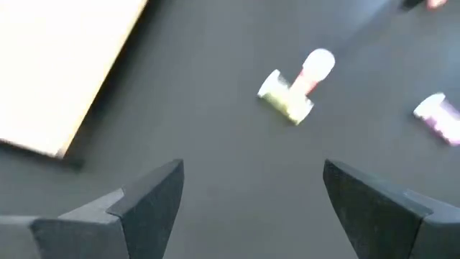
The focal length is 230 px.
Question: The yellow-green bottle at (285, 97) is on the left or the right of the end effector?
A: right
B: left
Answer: A

